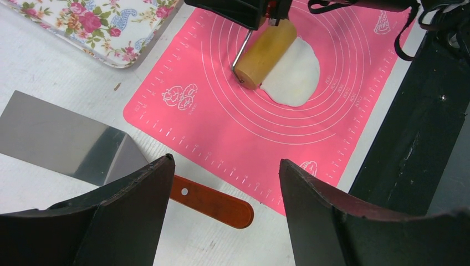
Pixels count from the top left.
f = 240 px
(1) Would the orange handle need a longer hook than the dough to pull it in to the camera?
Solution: No.
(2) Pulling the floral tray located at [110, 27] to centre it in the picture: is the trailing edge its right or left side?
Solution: Left.
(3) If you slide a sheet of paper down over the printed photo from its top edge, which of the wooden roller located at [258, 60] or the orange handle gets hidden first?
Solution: The wooden roller.
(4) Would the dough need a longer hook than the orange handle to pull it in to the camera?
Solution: Yes.
